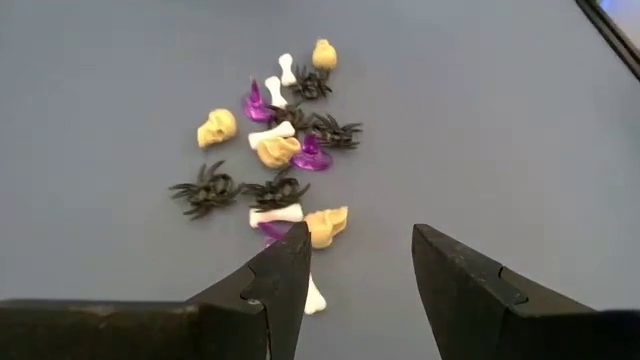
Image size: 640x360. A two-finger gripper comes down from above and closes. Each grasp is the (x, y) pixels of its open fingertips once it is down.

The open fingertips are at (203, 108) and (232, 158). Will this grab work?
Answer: Yes

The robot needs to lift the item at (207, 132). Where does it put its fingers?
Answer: [[203, 111], [230, 156]]

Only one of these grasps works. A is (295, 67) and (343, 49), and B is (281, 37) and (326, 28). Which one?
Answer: A

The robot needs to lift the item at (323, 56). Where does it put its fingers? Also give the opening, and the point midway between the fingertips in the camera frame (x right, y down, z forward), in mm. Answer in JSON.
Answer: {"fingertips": [[296, 64], [345, 55]], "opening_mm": 35, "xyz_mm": [-1, -82, 215]}

